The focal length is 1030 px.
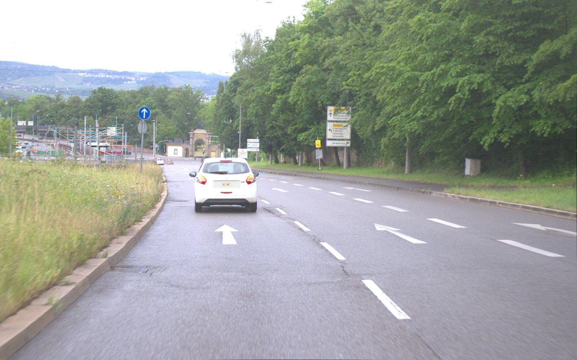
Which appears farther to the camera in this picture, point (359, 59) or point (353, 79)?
point (353, 79)

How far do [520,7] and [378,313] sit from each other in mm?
35170

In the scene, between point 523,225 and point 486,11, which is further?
point 486,11

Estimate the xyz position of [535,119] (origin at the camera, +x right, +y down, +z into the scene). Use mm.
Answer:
(11896, -2716, 49144)

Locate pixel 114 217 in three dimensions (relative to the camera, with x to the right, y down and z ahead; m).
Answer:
(-3.04, 0.72, 18.23)

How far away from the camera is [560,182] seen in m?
38.7

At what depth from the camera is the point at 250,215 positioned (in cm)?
2665

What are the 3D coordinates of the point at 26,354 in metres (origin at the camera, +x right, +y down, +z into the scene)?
(-2.02, 1.37, 7.99)

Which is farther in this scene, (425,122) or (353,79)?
(353,79)

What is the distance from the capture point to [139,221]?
18584 mm

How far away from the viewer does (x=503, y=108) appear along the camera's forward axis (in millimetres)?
43199

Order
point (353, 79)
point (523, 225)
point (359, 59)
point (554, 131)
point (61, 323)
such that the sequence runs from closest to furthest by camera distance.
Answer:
point (61, 323), point (523, 225), point (554, 131), point (359, 59), point (353, 79)

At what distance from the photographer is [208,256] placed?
16303mm

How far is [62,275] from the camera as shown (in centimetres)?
1084

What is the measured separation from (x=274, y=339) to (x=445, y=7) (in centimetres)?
4369

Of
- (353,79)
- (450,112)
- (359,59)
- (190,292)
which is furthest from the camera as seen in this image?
(353,79)

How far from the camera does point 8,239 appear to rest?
1130 centimetres

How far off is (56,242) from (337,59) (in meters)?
66.8

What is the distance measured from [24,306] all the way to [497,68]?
117 feet

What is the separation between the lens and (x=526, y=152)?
45026 millimetres

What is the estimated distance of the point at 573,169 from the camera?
42604 millimetres

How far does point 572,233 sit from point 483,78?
67.6 ft

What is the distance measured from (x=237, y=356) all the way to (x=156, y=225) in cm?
1338
